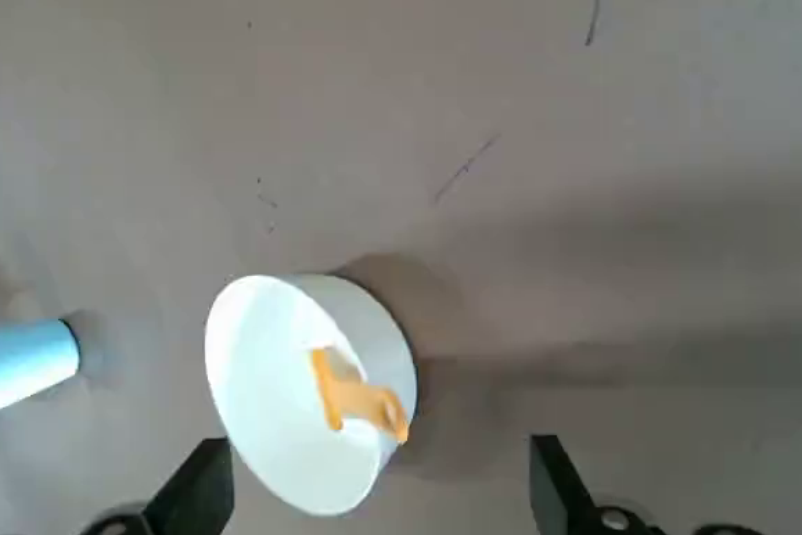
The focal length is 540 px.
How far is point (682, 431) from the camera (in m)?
0.196
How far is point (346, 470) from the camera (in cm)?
26.5
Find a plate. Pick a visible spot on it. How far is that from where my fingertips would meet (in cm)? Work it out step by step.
Where the fingertips would meet: at (385, 442), depth ≈ 15.6 cm
Plate: at (309, 392), depth ≈ 30.1 cm
Ahead = object depth − fingertip depth = 30.1 − 15.6 = 14.5 cm
Right of the fingertips ≈ -5.0 cm
Down from the fingertips ≈ 2.3 cm
Straight-line distance = √(ahead² + right² + down²) = √(14.5² + (-5.0)² + 2.3²) = 15.5 cm
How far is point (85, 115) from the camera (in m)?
0.399
